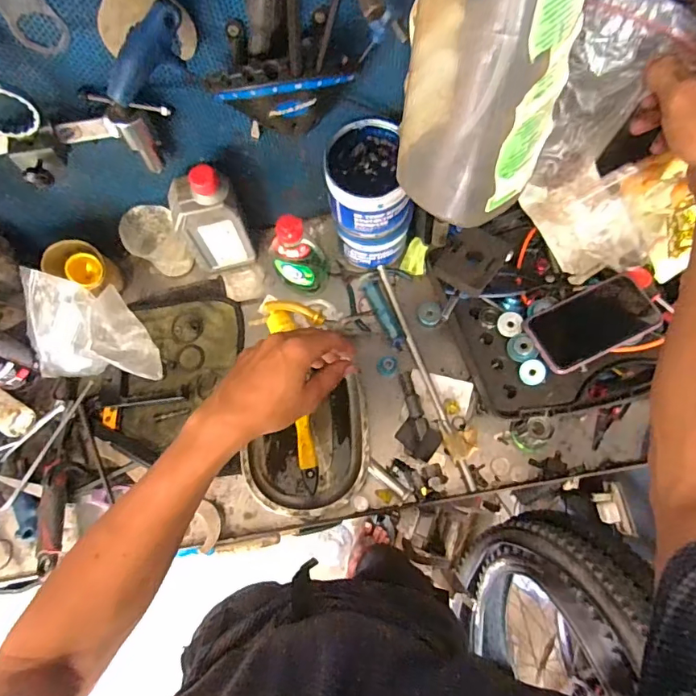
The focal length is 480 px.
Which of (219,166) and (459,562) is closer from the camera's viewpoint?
(219,166)

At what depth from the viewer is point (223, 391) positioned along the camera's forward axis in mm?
409

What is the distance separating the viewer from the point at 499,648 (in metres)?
1.208

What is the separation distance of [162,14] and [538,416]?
54.0 centimetres

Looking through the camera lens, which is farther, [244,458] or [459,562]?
[459,562]

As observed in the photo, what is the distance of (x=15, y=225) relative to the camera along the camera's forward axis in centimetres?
59.3

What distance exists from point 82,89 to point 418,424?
0.498 meters

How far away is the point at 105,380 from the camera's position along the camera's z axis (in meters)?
0.626

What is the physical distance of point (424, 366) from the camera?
2.083 feet

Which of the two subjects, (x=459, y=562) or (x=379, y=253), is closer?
(x=379, y=253)

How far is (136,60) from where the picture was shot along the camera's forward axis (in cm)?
37.5

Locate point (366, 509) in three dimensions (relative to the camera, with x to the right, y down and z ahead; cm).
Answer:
(2.3, 19.8, 58.5)

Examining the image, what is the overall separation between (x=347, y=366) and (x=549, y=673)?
121.7 cm

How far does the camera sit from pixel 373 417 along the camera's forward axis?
62.5cm

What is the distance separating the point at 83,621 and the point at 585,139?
1.967 feet

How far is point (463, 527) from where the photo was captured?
1.297m

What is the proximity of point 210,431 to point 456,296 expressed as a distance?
13.43 inches

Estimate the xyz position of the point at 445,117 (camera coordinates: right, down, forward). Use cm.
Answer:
(4.5, -10.6, 21.9)

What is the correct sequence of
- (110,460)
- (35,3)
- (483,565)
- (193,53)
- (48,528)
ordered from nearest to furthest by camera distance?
(35,3), (193,53), (48,528), (110,460), (483,565)

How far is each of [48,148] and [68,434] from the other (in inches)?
13.22

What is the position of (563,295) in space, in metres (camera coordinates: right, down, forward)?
(0.272, -0.066, 0.602)

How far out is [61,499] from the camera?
0.558m

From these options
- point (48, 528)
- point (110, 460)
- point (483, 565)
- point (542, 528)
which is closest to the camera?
point (48, 528)
